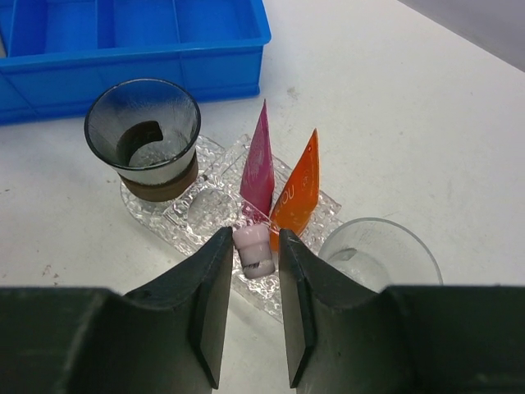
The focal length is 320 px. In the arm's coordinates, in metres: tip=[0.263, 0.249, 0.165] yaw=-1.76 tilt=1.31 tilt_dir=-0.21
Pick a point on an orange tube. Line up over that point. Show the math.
Orange tube: at (296, 204)
Where the gripper would land: (254, 238)
Error right in the picture ≈ 0.029 m
Error up in the picture ≈ 0.036 m
Picture right, in the arm's axes = (cos(yaw), sin(yaw)) = (cos(-1.76), sin(-1.76)) = (-0.188, -0.982)
Picture up, in the arm's axes = (-sin(yaw), cos(yaw)) = (0.982, -0.188)
Move = error right × picture right + error up × picture up = 0.029 × (-0.188, -0.982) + 0.036 × (0.982, -0.188) = (0.030, -0.035) m
Goal = tip + move = (0.263, 0.249) + (0.030, -0.035) = (0.293, 0.214) m
Distance to move = √(0.030² + (-0.035)²) = 0.046 m
Lined up before moving (within 0.02 m)? 0.046 ≥ 0.02, so no
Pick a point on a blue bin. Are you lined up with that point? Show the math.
Blue bin: at (205, 47)
Where the gripper would land: (254, 238)
Error right in the picture ≈ -0.044 m
Error up in the picture ≈ 0.210 m
Picture right, in the arm's axes = (cos(yaw), sin(yaw)) = (cos(-1.76), sin(-1.76)) = (-0.188, -0.982)
Picture up, in the arm's axes = (-sin(yaw), cos(yaw)) = (0.982, -0.188)
Move = error right × picture right + error up × picture up = -0.044 × (-0.188, -0.982) + 0.210 × (0.982, -0.188) = (0.214, 0.004) m
Goal = tip + move = (0.263, 0.249) + (0.214, 0.004) = (0.477, 0.253) m
Distance to move = √(0.214² + 0.004²) = 0.214 m
Lined up (within 0.02 m)? 0.214 ≥ 0.02, so no
